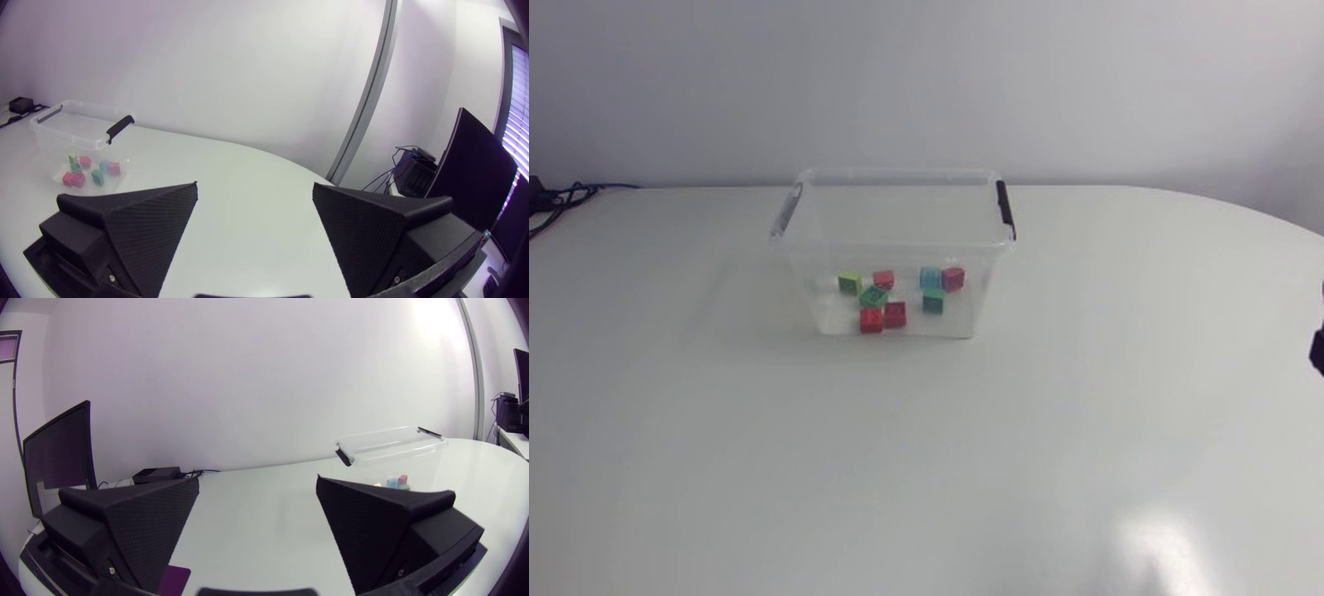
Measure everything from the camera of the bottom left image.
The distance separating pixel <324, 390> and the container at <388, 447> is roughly 37.6 cm.
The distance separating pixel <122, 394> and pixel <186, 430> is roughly 45.1 cm.
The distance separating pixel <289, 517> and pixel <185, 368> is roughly 72.5 cm.
